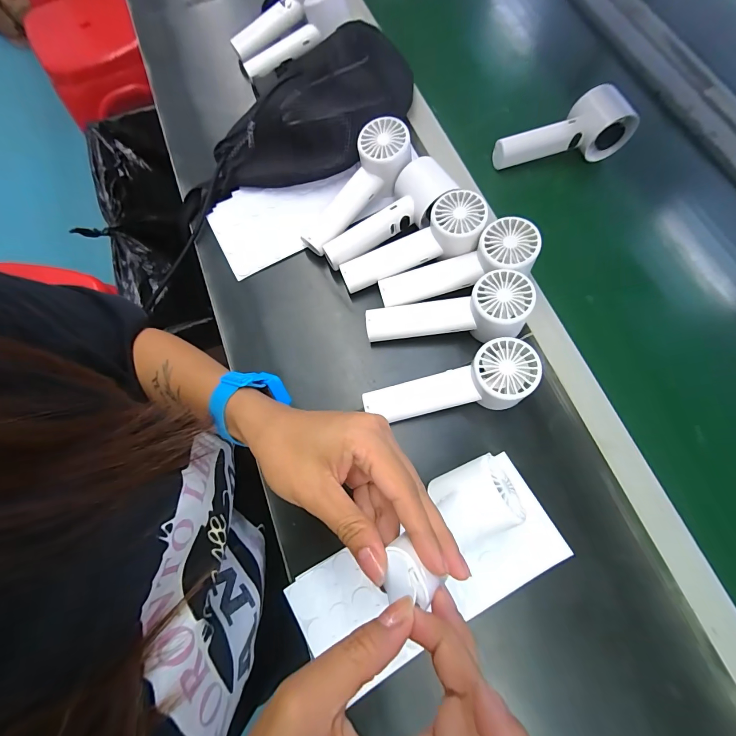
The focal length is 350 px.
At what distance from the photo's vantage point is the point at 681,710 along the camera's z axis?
0.870 feet

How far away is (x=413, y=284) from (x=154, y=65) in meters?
0.50

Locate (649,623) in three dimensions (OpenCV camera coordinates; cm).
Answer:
(22.6, 20.5, 28.2)

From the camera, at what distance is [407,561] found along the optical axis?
172 millimetres

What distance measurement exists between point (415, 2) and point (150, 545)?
0.87 meters

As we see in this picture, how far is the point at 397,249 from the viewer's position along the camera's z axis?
14.63 inches

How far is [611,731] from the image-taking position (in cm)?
26.4

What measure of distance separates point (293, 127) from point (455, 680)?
1.608 feet

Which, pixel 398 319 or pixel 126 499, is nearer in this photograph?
pixel 126 499

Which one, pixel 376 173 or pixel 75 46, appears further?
pixel 75 46

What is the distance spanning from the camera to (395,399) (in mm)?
331

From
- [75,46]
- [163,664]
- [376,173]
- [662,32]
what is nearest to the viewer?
[163,664]

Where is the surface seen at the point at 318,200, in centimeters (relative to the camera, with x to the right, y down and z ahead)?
(-5.8, -19.5, 41.0)

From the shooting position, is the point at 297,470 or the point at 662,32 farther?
the point at 662,32

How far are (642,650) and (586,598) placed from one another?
52mm

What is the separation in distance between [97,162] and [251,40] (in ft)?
1.14

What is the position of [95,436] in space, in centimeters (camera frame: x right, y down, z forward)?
(-14.6, 3.7, 18.9)

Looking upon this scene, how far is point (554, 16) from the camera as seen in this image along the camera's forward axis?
0.52 m

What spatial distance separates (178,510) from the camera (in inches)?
8.21

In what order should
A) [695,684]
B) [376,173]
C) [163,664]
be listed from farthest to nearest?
[376,173] > [695,684] > [163,664]

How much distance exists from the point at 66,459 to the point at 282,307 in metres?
0.24

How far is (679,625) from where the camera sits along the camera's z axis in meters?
0.28

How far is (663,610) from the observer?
28.2 centimetres
